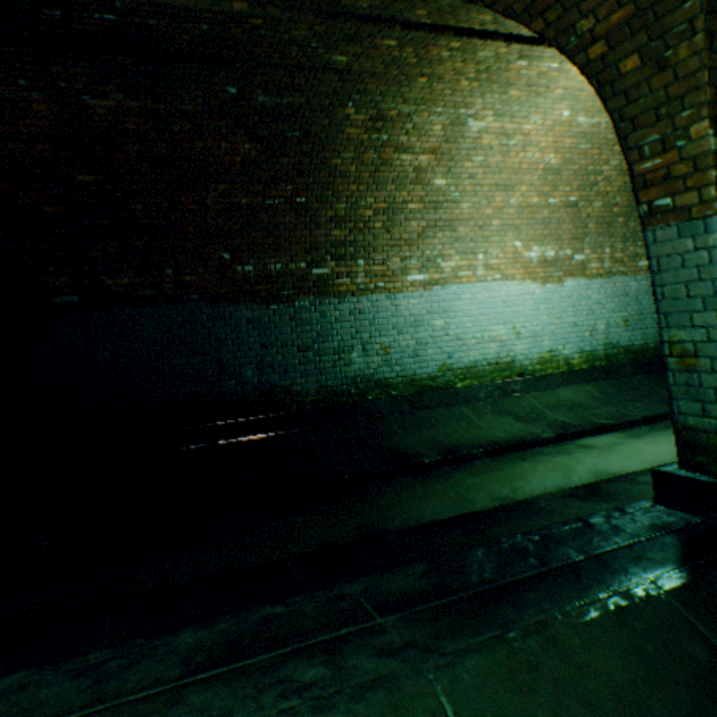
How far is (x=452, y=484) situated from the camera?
19.4 ft

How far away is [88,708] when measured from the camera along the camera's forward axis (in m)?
1.99

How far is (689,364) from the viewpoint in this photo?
3.43 meters

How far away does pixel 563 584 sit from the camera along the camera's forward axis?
273 centimetres

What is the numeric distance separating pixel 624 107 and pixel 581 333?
6606 mm

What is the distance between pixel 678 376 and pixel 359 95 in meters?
4.72

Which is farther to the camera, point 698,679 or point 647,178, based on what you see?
point 647,178

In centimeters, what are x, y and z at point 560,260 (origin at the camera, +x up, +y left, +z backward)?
(179, -352, -926)

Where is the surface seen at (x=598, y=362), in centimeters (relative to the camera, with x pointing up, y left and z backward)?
(1, -426, -971)

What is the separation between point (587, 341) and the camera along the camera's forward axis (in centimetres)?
959

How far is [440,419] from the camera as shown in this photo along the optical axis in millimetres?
7803

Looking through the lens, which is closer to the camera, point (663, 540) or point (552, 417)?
point (663, 540)

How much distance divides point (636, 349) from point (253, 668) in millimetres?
9795

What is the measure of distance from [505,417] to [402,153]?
4220mm

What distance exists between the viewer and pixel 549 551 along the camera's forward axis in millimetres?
3097

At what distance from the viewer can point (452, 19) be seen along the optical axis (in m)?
4.92

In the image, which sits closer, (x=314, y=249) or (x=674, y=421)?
(x=674, y=421)

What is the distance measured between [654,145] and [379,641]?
328cm

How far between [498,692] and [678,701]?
69 cm

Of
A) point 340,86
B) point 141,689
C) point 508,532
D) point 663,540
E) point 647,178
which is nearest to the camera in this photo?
point 141,689

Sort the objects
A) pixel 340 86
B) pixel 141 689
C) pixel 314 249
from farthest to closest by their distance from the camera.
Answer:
pixel 314 249 → pixel 340 86 → pixel 141 689

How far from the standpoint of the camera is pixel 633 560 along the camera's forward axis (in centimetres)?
294

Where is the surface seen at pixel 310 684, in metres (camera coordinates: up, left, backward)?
(-1.24, 0.20, -2.09)
